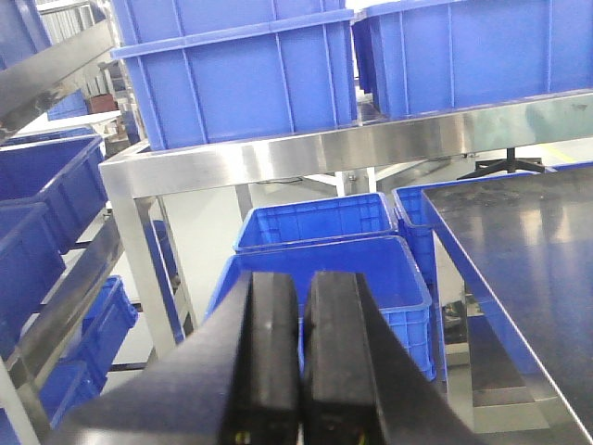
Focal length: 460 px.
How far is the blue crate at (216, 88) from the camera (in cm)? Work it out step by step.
Real span ≈ 31.7 cm
Opposite edges: (138, 102), (352, 66)
Apparent span = √((352 − 138)² + (102 − 66)²) = 217 px
Distance = focal length × real span ÷ apparent span = 460 × 31.7 ÷ 217 = 67.2 cm
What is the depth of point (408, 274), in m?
0.99
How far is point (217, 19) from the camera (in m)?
0.63
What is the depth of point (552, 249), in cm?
44.1
